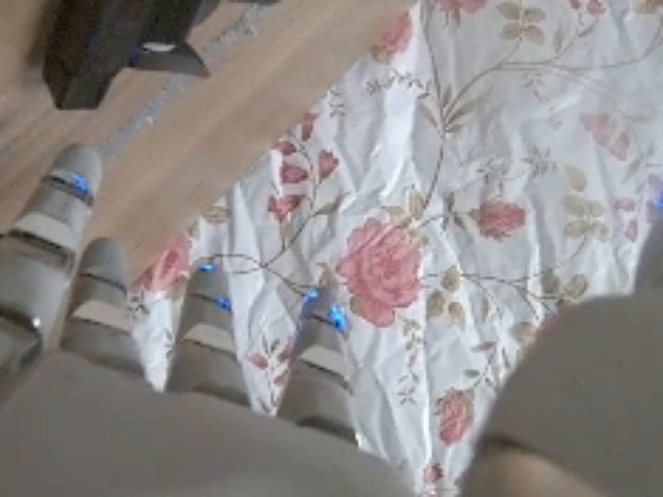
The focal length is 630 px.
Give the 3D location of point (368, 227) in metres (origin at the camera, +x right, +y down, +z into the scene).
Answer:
(0.031, -0.017, 0.553)

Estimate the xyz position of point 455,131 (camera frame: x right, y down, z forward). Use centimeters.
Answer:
(11.2, -9.9, 58.3)

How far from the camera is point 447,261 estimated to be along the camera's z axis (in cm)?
56.8

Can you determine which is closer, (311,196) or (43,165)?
(43,165)

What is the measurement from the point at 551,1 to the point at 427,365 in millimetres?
336

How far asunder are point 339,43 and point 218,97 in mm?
164

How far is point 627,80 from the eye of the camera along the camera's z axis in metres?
0.595

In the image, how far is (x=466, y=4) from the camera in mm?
601

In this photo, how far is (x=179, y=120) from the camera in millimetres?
314

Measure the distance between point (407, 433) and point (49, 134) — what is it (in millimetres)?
394

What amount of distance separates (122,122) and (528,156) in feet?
1.350

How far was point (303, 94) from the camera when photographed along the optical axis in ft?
1.610

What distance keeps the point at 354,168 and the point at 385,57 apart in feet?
0.332

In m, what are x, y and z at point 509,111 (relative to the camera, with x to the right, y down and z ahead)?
(0.160, -0.115, 0.581)

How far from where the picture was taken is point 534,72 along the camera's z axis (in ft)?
1.928

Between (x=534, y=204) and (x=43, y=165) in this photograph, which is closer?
(x=43, y=165)

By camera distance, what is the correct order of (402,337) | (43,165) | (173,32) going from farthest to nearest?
(402,337), (43,165), (173,32)

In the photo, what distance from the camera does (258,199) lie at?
54.4 centimetres

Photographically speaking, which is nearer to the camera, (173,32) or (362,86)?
(173,32)

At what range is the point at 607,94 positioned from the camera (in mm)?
591

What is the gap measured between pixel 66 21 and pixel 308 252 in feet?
1.256

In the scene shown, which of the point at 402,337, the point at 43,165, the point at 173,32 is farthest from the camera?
the point at 402,337

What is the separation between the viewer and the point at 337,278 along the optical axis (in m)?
0.541
